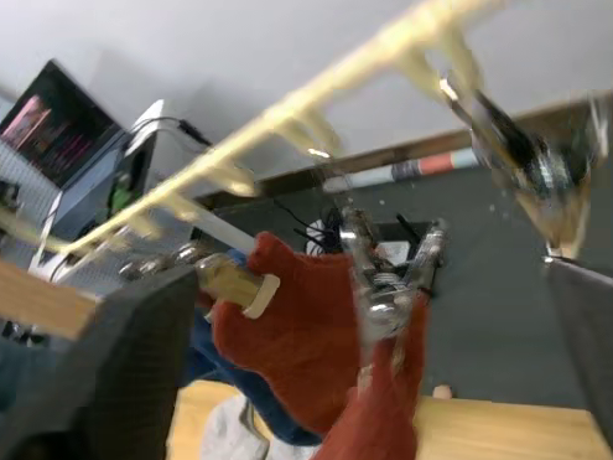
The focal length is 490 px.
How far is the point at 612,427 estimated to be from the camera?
0.257 feet

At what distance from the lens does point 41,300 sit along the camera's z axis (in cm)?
47.8

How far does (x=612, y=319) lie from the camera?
0.078 meters

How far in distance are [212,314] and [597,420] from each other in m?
0.148

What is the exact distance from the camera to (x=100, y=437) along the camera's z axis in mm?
65

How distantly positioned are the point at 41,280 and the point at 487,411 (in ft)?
1.363

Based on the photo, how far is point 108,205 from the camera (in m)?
1.080

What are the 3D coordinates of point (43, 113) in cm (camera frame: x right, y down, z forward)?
(-67.0, -29.8, 125.5)

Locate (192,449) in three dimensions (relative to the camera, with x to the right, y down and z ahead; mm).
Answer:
(-112, 217, 483)

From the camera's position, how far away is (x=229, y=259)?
0.199 m

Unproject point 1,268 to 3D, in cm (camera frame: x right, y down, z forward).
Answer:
(-27.9, 3.5, 45.4)

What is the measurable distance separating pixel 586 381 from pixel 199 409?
0.469 m

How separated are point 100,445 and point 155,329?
0.068 ft

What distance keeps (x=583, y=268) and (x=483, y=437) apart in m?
0.256

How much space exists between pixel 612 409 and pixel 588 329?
0.047 ft

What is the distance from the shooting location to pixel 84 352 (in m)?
0.070

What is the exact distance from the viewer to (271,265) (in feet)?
0.681

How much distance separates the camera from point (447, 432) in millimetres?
322
